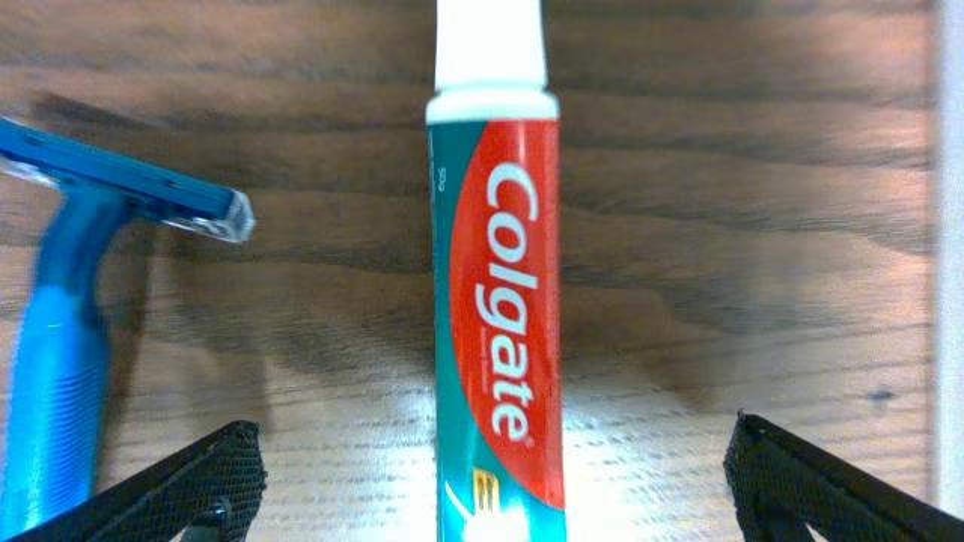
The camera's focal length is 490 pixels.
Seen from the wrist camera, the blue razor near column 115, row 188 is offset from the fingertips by 6.0 centimetres left.
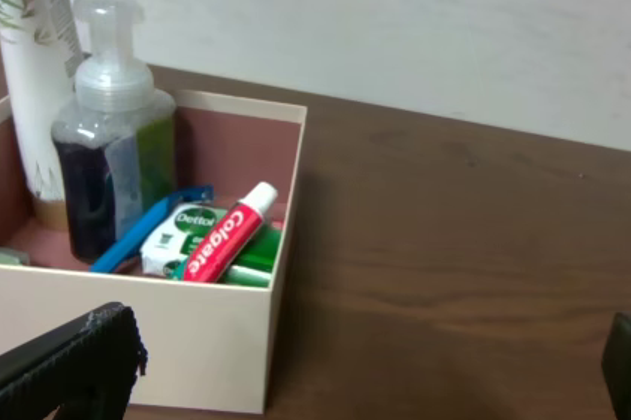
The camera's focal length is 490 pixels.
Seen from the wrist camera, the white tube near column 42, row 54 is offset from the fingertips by 18.0 centimetres left.
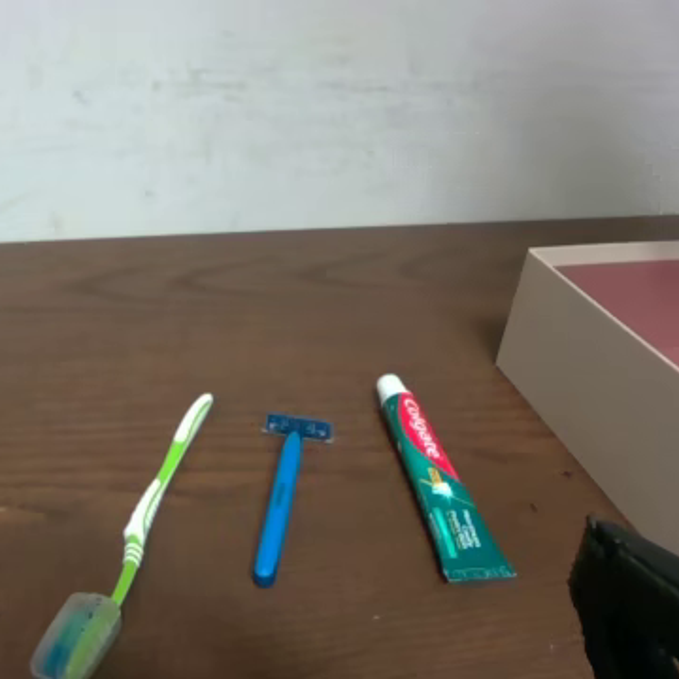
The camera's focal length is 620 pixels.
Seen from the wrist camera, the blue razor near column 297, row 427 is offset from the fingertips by 1.5 centimetres right.
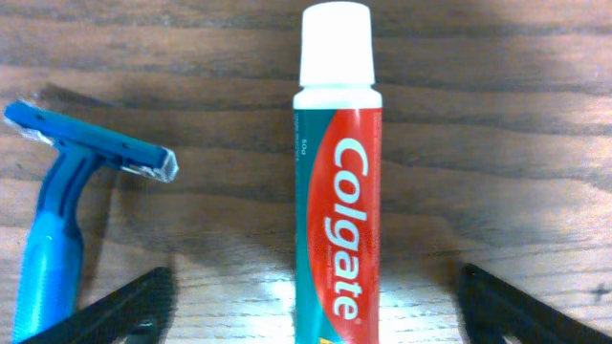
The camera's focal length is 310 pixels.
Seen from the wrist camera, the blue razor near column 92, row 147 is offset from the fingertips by 5.4 centimetres left.
